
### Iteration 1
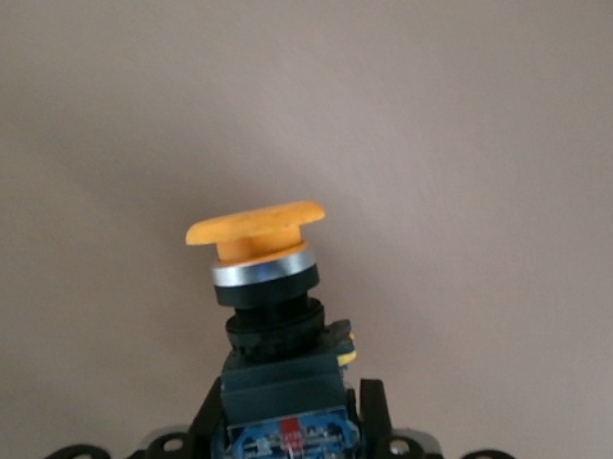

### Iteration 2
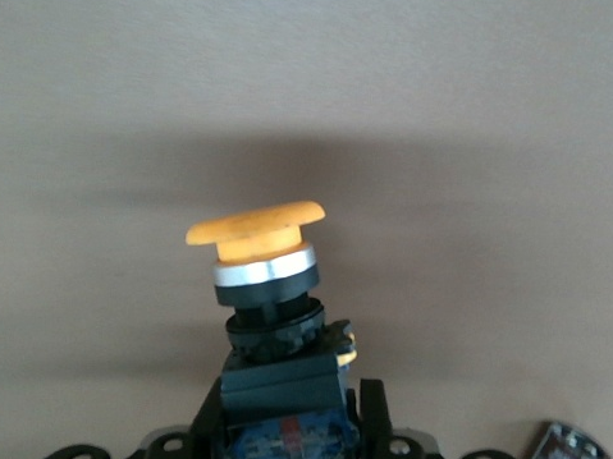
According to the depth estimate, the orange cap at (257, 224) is 5 inches from the camera.
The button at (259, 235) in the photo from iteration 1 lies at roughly 5 inches from the camera.
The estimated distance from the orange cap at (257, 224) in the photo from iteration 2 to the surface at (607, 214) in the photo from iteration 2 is 6 inches.
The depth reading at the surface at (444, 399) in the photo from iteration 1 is 13 inches.
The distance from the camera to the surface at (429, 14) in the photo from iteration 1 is 12 inches.
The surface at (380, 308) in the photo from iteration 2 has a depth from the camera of 8 inches.
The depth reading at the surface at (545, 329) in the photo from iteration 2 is 9 inches.
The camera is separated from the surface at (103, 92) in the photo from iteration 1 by 12 inches.
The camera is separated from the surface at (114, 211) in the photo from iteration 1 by 13 inches.
